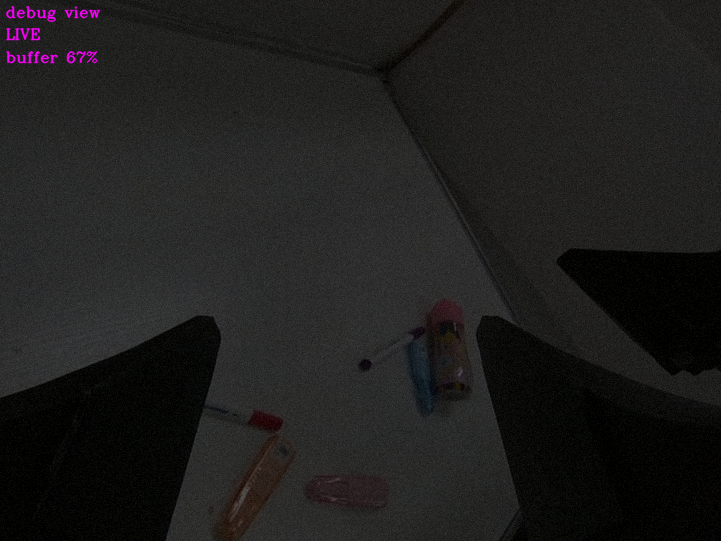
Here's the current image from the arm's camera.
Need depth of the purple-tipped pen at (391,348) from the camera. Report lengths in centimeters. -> Approximately 51.4 cm.
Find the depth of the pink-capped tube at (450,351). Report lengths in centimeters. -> Approximately 53.7 cm.
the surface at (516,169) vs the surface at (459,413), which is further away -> The surface at (516,169).
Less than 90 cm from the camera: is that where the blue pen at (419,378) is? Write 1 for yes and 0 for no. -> 1
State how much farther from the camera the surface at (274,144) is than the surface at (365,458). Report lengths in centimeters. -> Approximately 11.2 cm.
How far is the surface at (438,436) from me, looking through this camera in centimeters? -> Approximately 51.0 cm.
